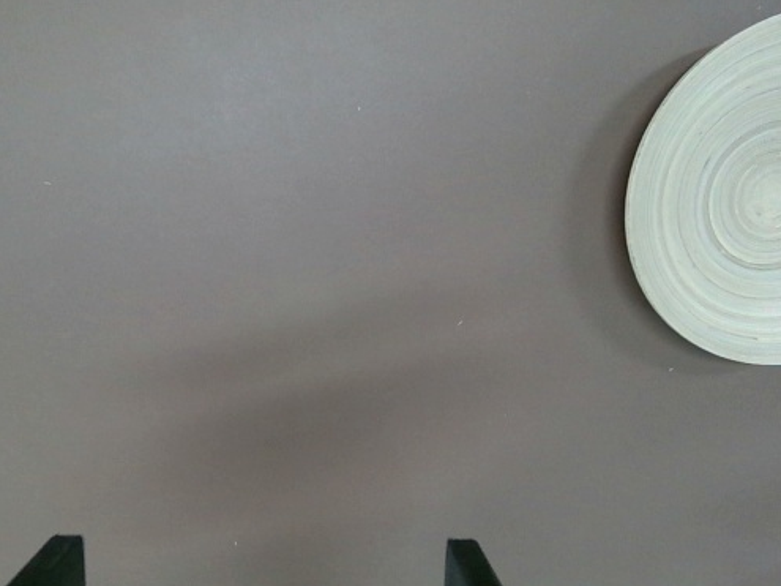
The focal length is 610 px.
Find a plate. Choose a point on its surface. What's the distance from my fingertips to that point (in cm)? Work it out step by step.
Where the fingertips would meet: pixel (267, 551), depth ~ 16.4 cm
Plate: pixel (717, 187), depth ~ 53.9 cm
Forward = object depth - fingertip depth = 53.9 - 16.4 = 37.5 cm
Right of the fingertips ~ 37.6 cm
Down from the fingertips ~ -18.0 cm
Straight-line distance = sqrt(forward**2 + right**2 + down**2) = sqrt(37.5**2 + 37.6**2 + (-18.0)**2) = 56.1 cm
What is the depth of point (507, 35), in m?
0.518
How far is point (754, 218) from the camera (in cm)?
54.6
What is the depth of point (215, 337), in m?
0.567
